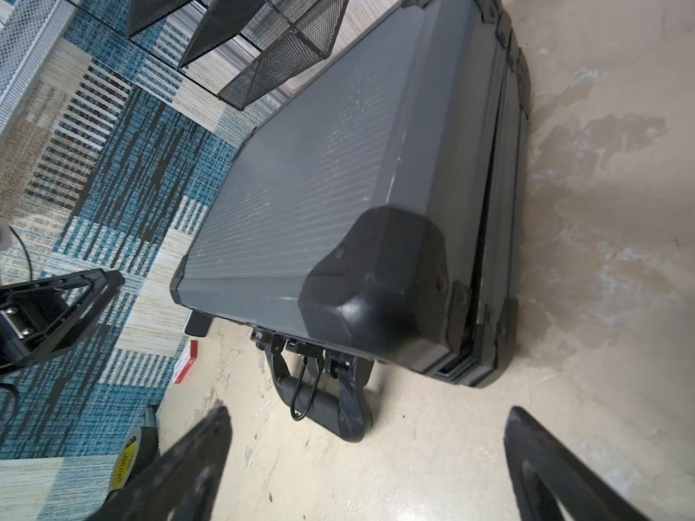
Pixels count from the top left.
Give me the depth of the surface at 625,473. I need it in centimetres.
around 11.8 cm

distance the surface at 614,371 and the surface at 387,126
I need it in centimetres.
around 15.2 cm

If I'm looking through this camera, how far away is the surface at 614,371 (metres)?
around 0.130 m

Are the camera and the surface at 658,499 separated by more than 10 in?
nope

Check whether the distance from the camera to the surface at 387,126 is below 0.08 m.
nope

